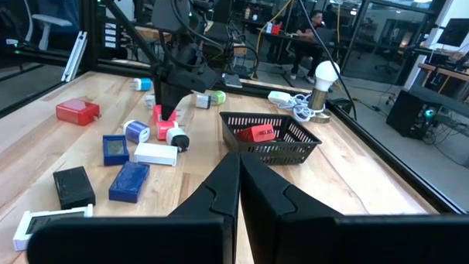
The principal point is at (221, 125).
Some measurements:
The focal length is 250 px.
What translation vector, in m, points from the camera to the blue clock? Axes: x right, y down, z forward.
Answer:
[-0.155, 0.040, 0.371]
